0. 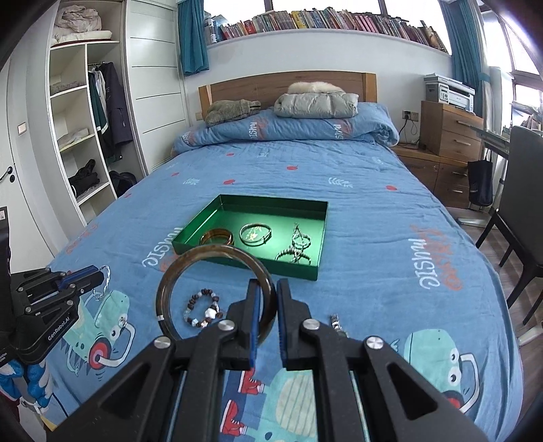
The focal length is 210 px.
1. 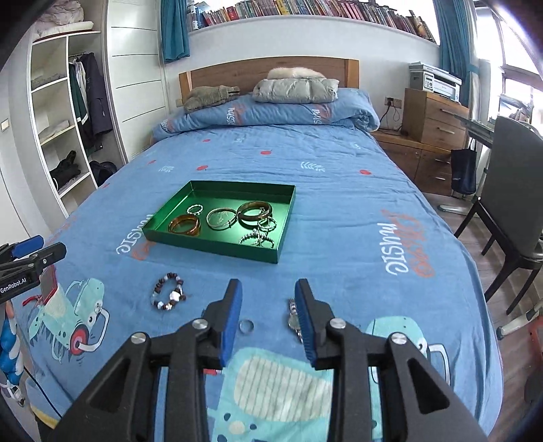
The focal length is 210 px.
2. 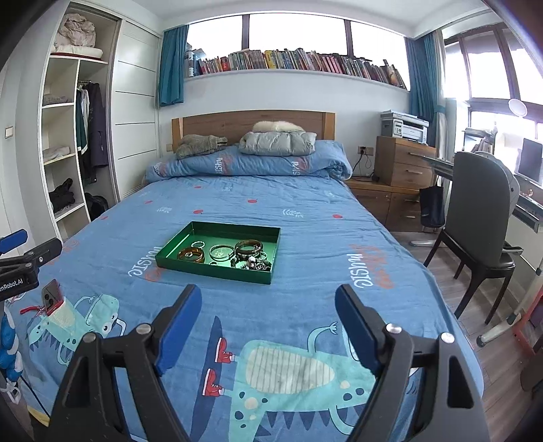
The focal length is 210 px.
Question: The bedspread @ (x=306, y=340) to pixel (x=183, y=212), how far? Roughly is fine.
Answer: 720 millimetres

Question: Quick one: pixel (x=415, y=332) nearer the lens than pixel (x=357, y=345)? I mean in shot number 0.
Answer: no

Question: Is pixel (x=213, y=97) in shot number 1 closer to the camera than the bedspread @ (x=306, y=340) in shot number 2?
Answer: no

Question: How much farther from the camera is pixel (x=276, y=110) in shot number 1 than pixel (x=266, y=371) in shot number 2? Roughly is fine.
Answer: 874 millimetres

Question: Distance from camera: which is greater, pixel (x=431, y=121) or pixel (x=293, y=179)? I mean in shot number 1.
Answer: pixel (x=431, y=121)

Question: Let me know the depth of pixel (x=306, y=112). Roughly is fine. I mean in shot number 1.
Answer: 1122 millimetres

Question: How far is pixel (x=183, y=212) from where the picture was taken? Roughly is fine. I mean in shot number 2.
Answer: 831 millimetres

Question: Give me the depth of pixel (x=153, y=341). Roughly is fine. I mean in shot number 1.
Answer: 67 millimetres

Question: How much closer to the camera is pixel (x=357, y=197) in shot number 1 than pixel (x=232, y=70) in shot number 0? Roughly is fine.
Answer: 957 millimetres

